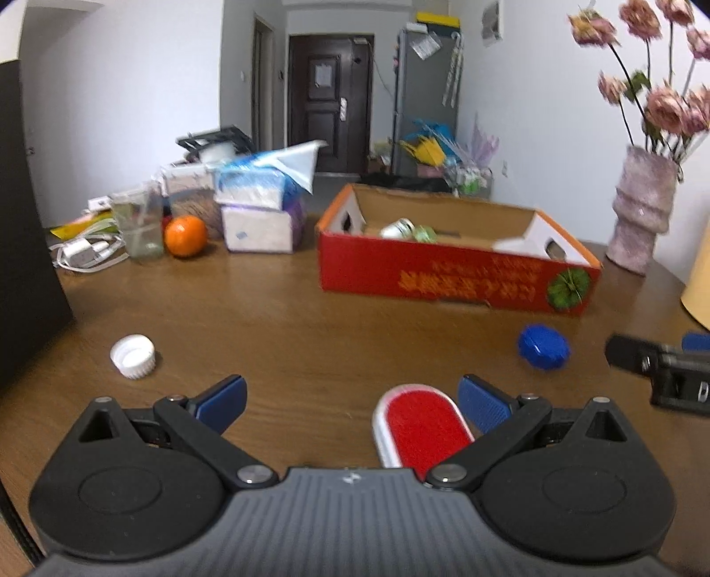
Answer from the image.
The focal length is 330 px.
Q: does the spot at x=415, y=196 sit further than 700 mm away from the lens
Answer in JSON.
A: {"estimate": false}
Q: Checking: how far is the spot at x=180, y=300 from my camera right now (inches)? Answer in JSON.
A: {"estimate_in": 13.4}
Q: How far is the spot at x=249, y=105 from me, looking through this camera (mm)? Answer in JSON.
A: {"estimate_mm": 2844}
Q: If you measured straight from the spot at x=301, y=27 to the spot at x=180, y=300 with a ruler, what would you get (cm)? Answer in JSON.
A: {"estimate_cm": 478.5}
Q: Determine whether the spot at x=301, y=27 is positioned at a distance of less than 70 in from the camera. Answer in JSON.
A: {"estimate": false}
